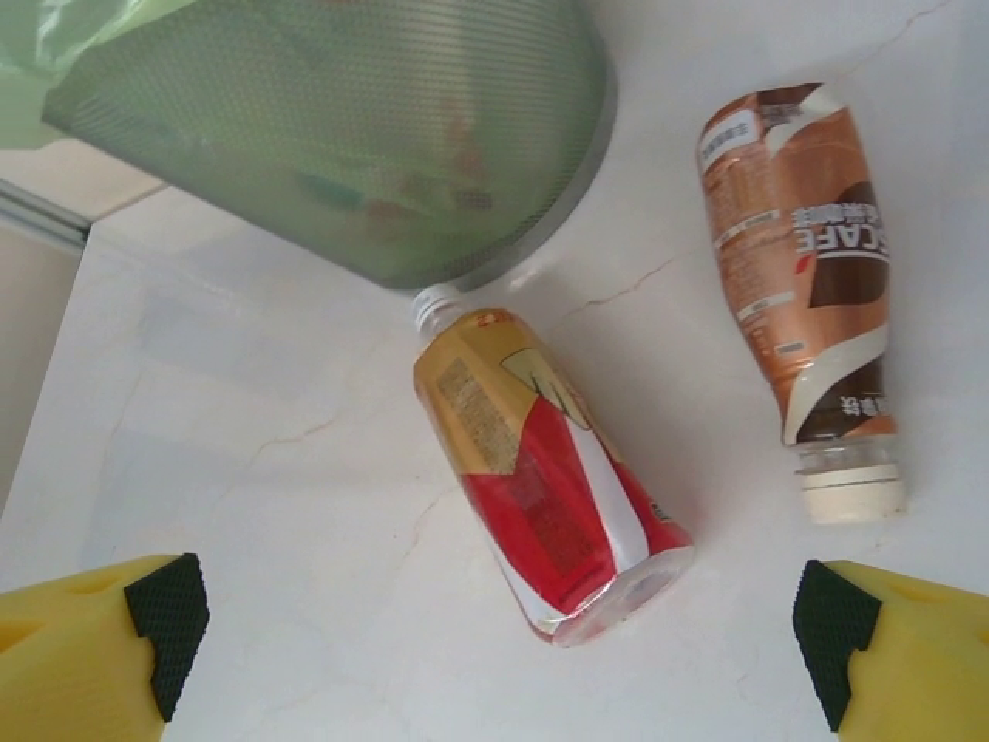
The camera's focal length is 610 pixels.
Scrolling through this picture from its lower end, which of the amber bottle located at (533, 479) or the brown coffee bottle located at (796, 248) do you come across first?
the amber bottle
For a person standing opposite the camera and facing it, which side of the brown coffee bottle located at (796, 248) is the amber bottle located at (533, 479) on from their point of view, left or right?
right
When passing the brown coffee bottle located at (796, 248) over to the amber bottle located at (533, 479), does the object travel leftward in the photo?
yes
